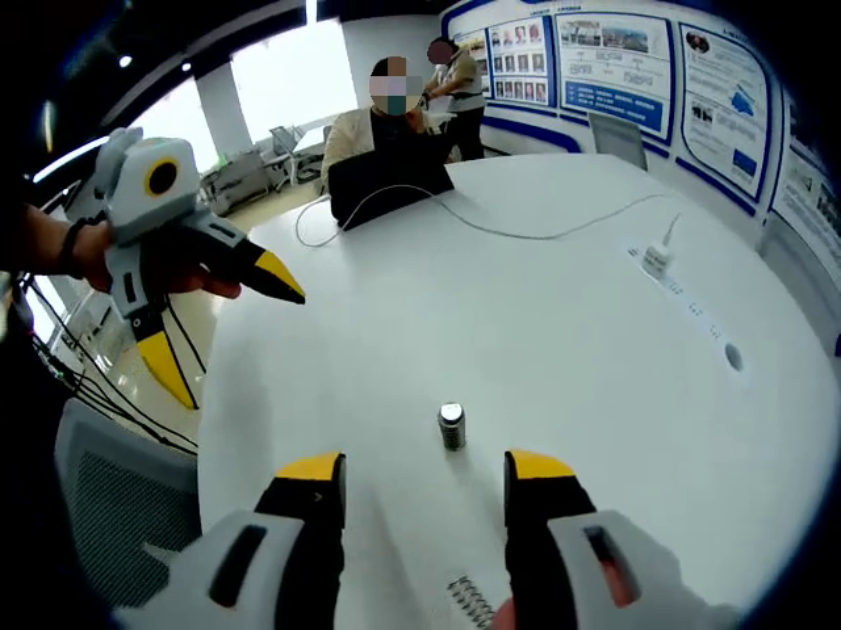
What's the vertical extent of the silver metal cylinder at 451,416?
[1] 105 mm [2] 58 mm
[2]
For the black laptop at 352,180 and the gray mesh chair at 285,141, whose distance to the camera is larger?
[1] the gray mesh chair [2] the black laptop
[1]
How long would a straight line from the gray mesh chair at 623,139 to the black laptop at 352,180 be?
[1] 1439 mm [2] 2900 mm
[1]
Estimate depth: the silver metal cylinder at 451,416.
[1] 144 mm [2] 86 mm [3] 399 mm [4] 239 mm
[1]
